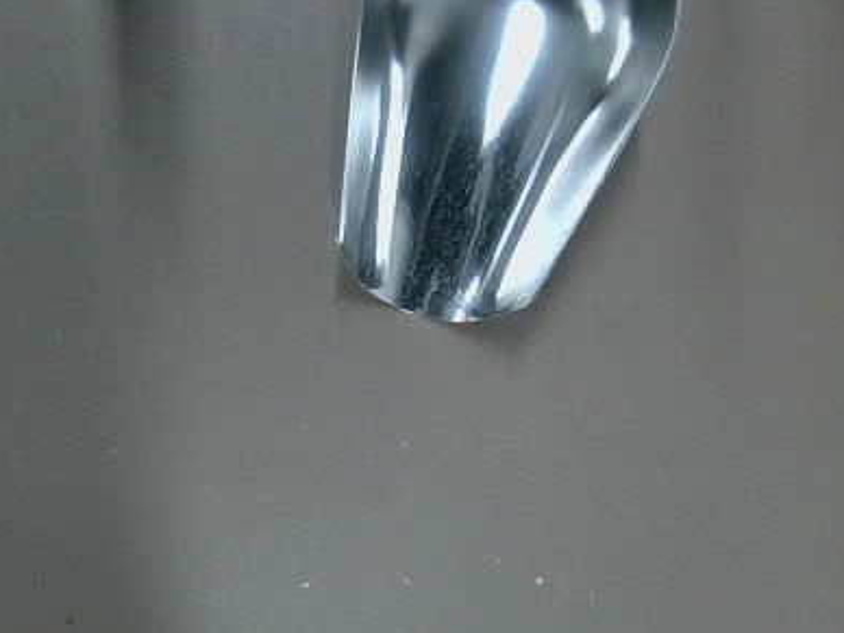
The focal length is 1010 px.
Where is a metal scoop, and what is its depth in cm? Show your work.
Pixel: (507, 107)
Edges: (349, 102), (637, 123)
Apparent span = sqrt((637 - 349)^2 + (123 - 102)^2) = 289 px
Actual span: about 9.4 cm
Distance from the camera = focal length * actual span / apparent span = 1010 * 9.4 / 289 = 32.9 cm
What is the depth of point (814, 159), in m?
0.354
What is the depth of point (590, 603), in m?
0.362
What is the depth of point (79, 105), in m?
0.340
